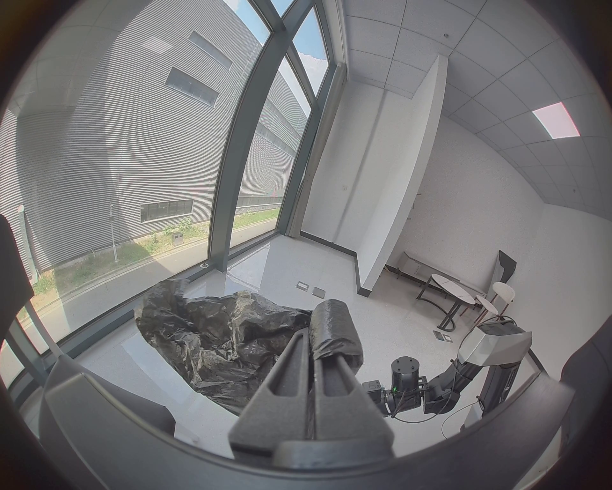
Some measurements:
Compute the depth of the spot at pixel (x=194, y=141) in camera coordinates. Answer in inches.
29.0 in
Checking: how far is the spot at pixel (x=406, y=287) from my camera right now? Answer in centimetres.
222.4 cm
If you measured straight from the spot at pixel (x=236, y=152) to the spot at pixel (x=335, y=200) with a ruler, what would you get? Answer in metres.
1.778 m
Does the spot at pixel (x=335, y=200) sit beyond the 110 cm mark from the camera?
Yes
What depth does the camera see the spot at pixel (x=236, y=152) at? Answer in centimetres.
97.9 cm
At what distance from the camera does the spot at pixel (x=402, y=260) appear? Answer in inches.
95.4 in
